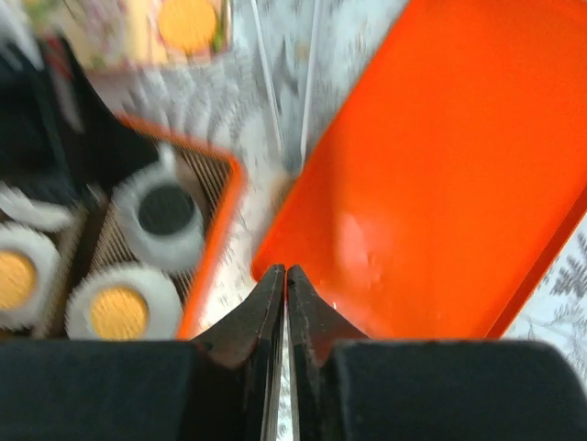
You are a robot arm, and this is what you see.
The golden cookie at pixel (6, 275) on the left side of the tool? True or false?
true

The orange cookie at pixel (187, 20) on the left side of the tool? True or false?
true

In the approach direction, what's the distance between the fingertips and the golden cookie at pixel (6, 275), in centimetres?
9.4

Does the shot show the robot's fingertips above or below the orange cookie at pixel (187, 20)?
below

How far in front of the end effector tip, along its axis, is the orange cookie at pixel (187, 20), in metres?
0.252

